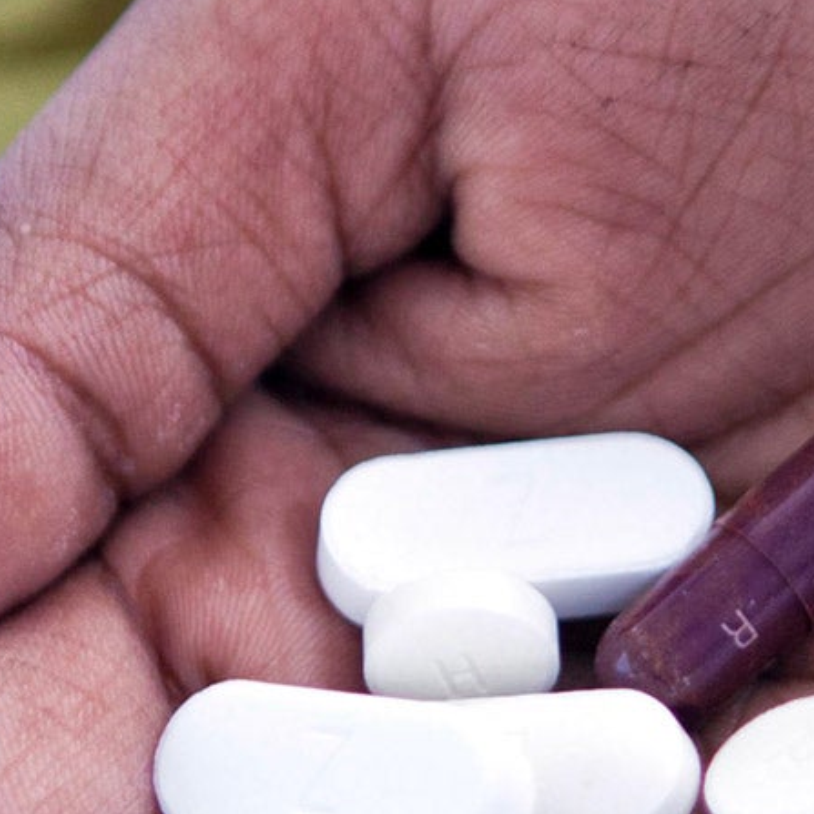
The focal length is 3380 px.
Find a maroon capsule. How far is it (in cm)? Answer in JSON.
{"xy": [771, 569], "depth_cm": 15.5}
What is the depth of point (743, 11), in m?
0.161
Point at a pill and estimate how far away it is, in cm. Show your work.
Position in the image: (516, 518)
Edges: (319, 534), (714, 505)
Size in pixels = √((714 - 319)² + (534 - 505)²) = 396 px
True size ≈ 1.9 cm
Distance from the camera = focal length × true size / size in pixels = 3380 × 1.9 / 396 = 16.2 cm
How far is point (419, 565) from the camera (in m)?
0.158
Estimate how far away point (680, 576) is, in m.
0.157
